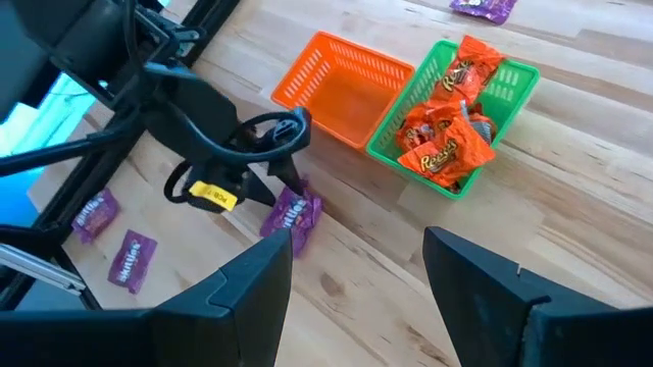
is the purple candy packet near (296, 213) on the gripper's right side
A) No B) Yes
A)

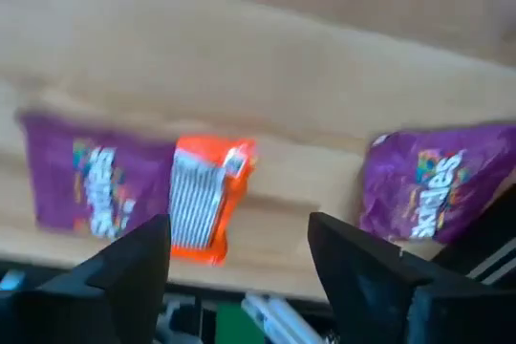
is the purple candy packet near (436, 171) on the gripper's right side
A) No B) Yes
B)

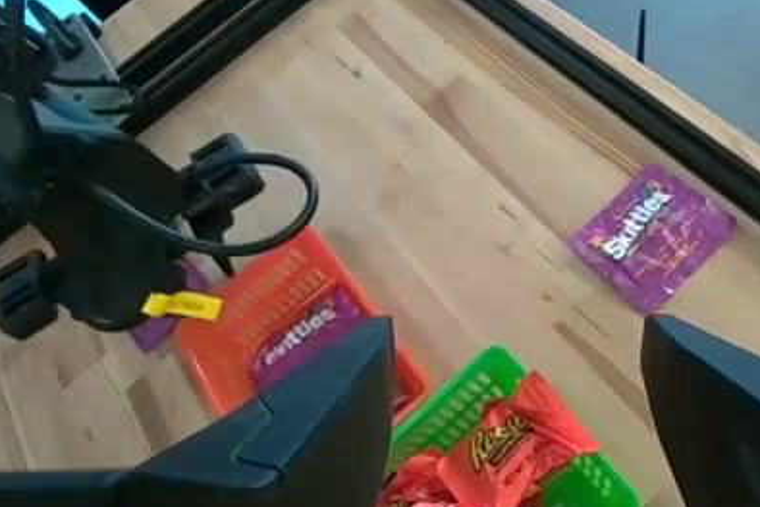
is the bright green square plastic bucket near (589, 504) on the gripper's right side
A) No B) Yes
B)

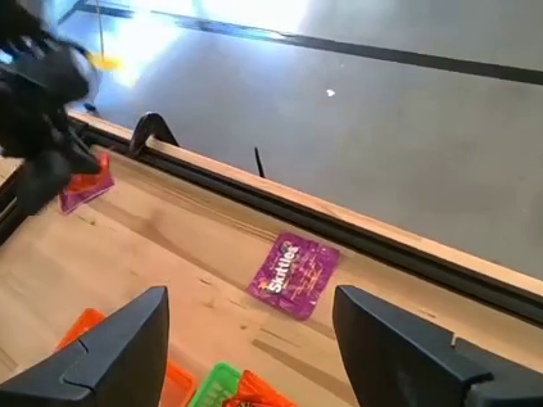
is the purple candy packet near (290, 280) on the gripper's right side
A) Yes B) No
A)

